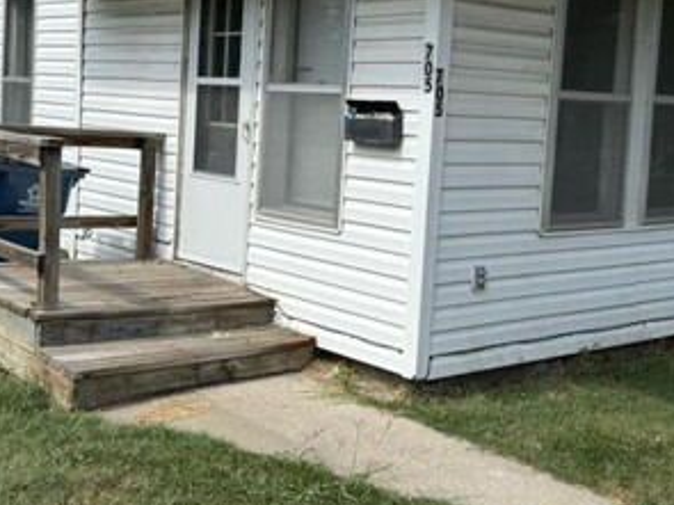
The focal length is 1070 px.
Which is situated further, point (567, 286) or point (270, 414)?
point (567, 286)

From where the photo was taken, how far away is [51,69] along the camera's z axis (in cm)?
841

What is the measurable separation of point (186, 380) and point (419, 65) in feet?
6.35

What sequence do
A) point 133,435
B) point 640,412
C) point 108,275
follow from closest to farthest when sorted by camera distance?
point 133,435, point 640,412, point 108,275

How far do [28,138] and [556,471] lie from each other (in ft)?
9.93

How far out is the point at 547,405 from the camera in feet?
17.8

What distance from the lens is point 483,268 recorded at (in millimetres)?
5567

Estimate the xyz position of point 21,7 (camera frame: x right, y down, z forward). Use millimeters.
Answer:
(-2753, -2132, 9122)

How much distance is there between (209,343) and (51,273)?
896 mm

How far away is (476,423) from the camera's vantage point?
200 inches

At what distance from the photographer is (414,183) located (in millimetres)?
5227

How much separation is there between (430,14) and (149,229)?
8.79 ft

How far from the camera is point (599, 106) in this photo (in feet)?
20.0

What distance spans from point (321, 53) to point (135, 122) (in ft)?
6.27

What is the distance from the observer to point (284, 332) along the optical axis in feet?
19.5

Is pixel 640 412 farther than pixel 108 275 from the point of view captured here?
No

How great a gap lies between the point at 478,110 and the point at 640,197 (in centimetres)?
153

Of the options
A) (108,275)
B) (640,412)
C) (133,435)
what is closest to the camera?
(133,435)

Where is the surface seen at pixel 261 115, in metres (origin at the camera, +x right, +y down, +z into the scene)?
(-0.44, -0.80, 6.16)

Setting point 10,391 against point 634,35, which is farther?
point 634,35

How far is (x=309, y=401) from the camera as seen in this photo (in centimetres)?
531

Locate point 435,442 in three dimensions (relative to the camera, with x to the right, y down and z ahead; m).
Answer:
(0.43, 0.84, 4.84)

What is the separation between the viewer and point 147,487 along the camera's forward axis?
159 inches
